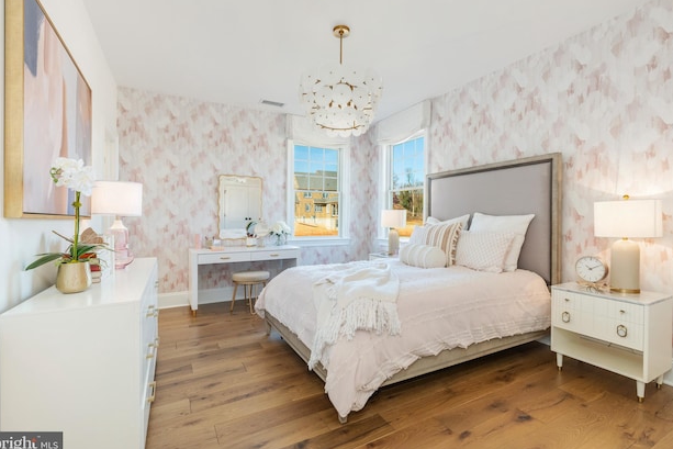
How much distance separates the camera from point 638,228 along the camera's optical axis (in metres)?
2.13

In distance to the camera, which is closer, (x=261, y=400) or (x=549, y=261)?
(x=261, y=400)

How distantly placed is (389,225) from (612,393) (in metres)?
2.72

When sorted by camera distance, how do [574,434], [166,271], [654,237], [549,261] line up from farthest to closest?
[166,271]
[549,261]
[654,237]
[574,434]

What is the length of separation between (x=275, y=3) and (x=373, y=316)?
2268 mm

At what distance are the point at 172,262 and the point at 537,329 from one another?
402 cm

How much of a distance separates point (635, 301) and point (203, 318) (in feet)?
12.4

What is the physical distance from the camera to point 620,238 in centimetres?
253

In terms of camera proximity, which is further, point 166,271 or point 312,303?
point 166,271

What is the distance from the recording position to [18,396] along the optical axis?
1148 millimetres

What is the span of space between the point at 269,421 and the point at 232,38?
291 centimetres

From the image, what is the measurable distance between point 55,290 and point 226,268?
119 inches

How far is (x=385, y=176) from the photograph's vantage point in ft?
17.2

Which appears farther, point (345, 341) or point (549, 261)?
point (549, 261)

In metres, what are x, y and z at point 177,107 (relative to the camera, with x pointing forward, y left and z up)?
(4.18, 2.01, 1.48)

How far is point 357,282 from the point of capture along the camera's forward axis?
7.22ft

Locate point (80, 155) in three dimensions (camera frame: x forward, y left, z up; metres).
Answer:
(2.11, 1.63, 0.44)

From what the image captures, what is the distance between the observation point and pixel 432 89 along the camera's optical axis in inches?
155

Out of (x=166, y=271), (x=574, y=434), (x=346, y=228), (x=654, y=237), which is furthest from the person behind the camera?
(x=346, y=228)

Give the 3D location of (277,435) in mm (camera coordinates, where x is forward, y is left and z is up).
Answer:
(1754, 312, -1108)

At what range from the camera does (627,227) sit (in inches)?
85.6

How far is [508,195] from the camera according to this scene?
3.25 m

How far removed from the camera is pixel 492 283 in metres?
2.56
